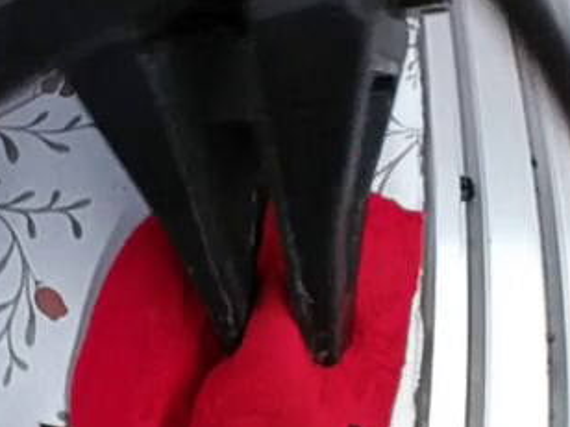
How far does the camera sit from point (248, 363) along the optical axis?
0.412 feet

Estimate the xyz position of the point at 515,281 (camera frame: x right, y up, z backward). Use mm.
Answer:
(72, -22, -189)

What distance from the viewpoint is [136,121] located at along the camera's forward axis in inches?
4.31

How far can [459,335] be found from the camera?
177mm

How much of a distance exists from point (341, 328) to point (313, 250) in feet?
0.07

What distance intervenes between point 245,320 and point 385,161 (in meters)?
0.09

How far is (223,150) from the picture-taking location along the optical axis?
12.1 cm

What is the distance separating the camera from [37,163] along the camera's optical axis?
17.6 cm

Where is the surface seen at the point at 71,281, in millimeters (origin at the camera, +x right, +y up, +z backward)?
(-56, -19, -161)

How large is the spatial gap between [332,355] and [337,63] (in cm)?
6.3

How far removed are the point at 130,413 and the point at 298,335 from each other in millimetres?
46

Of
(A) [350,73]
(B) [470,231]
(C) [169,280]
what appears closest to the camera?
(A) [350,73]

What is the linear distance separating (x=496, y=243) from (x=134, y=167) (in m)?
0.13

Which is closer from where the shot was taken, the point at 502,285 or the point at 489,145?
the point at 502,285

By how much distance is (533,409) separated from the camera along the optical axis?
0.17 metres

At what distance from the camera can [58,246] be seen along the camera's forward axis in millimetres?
165

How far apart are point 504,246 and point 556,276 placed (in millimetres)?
21

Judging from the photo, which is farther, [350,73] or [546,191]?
[546,191]

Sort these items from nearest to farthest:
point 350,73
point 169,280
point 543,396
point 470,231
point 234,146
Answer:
point 350,73, point 234,146, point 169,280, point 543,396, point 470,231

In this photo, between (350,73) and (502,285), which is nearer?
(350,73)

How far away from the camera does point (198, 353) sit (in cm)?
14.5

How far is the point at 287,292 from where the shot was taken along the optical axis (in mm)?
130

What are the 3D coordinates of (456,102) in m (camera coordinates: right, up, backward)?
(0.062, 0.039, -0.220)
